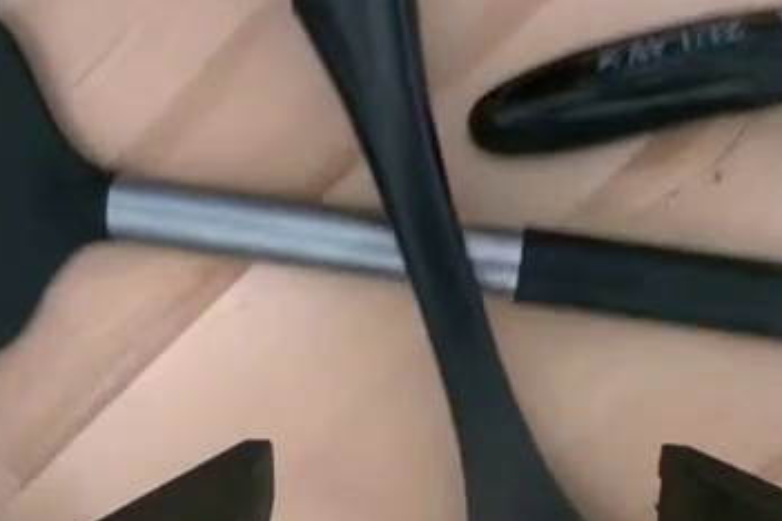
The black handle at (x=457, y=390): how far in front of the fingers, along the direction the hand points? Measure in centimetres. 6.4 cm
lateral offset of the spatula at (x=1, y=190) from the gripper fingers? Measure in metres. 0.116 m to the left
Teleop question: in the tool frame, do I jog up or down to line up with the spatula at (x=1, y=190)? up
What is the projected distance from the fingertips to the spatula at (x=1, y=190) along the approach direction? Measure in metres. 0.092 m
